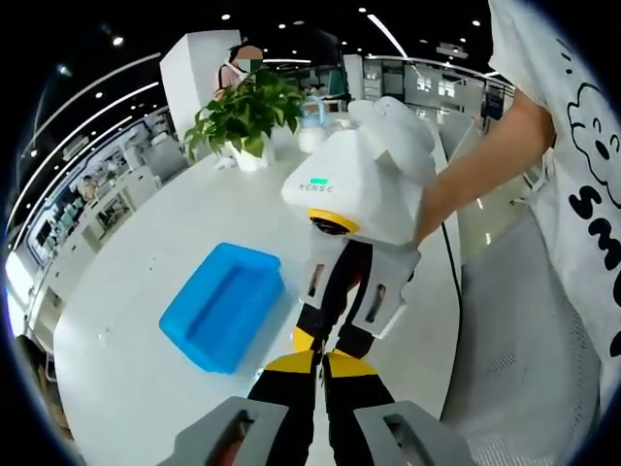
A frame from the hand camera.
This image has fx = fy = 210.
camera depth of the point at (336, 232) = 4.5 inches.
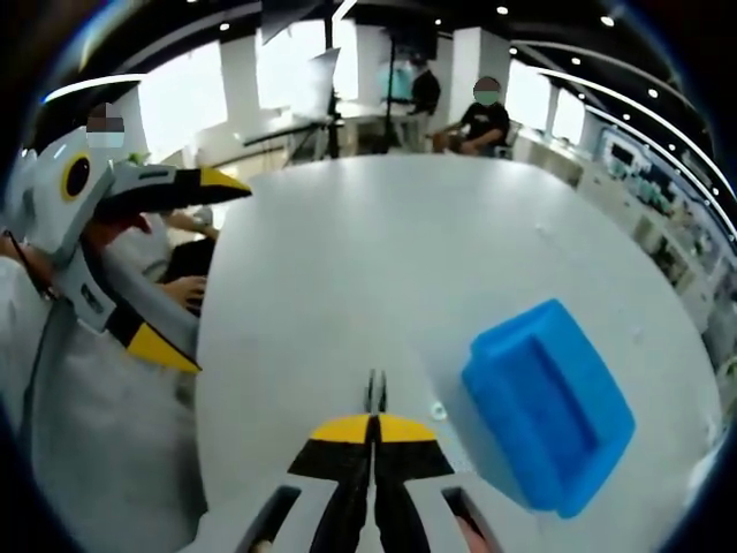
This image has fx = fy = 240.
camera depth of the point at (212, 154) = 102.8 inches.
